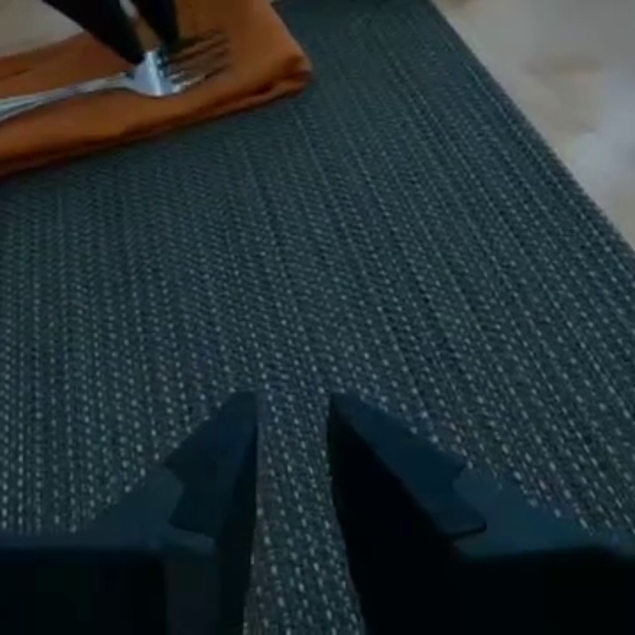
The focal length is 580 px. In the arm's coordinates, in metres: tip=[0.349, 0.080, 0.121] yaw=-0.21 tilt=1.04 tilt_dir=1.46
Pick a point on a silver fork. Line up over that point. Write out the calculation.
Silver fork: pixel (50, 92)
Going straight down, the gripper lands at: (323, 581)
Offset right in the picture ≈ -0.145 m
Offset up in the picture ≈ 0.291 m
Picture right, in the arm's axes = (cos(yaw), sin(yaw)) = (cos(-0.21), sin(-0.21)) = (0.978, -0.208)
Picture up, in the arm's axes = (-sin(yaw), cos(yaw)) = (0.208, 0.978)
Move = offset right × picture right + offset up × picture up = -0.145 × (0.978, -0.208) + 0.291 × (0.208, 0.978) = (-0.081, 0.315) m
New position = tip + move = (0.349, 0.080) + (-0.081, 0.315) = (0.268, 0.395) m
Length of the move = √((-0.081)² + 0.315²) = 0.325 m
Lined up already (within 0.02 m)? 0.325 ≥ 0.02, so no
